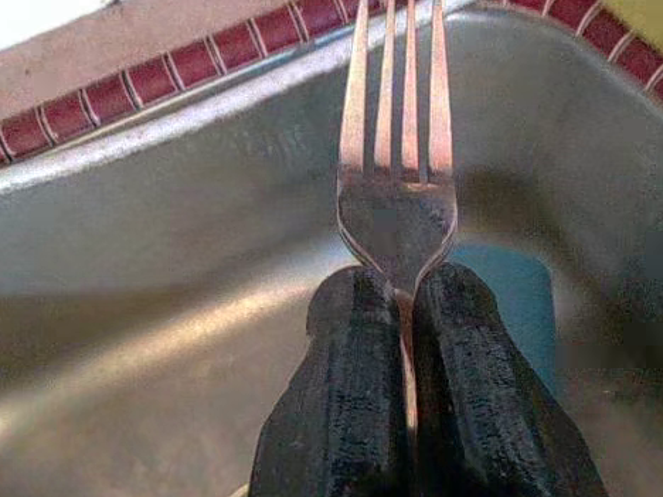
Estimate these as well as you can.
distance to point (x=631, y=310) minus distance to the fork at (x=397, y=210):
5.0 inches.
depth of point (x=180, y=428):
12.5 inches.
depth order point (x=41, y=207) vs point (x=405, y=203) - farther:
Point (x=41, y=207).
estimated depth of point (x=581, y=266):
10.3 inches.
